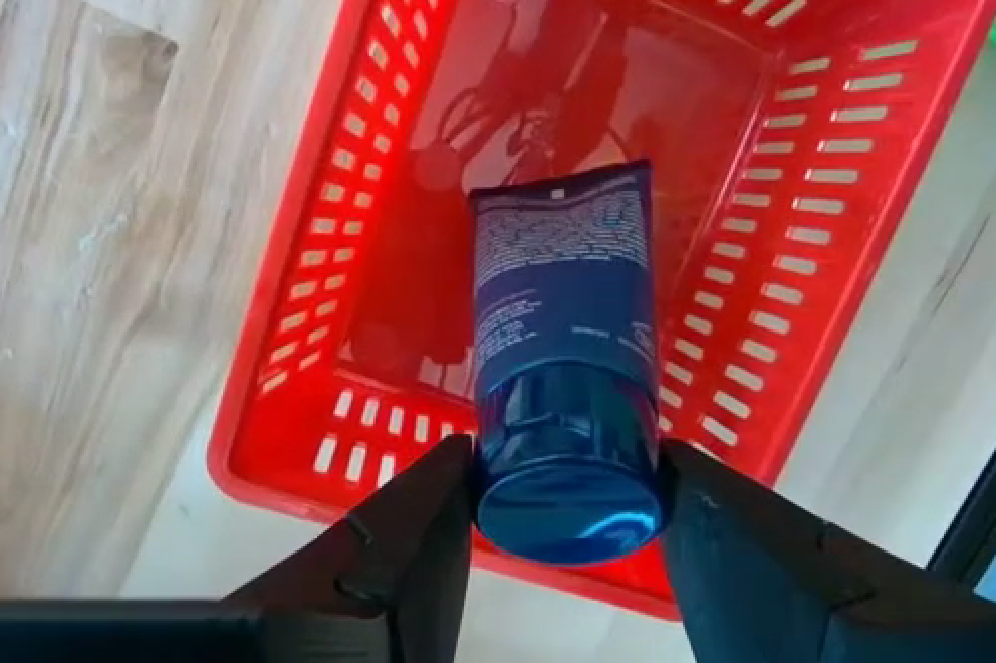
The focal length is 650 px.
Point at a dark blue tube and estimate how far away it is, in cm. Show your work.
Pixel: (559, 336)
Edges: (474, 367), (652, 362)
Span in the image = √((652 - 474)² + (367 - 362)²) = 178 px
Real span ≈ 2.6 cm
Distance from the camera = focal length × real span / span in the image = 650 × 2.6 / 178 = 9.5 cm
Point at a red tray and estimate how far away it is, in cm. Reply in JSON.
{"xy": [344, 426], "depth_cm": 16.2}
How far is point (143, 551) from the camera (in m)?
0.190
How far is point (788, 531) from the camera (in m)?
0.070
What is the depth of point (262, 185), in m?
0.170
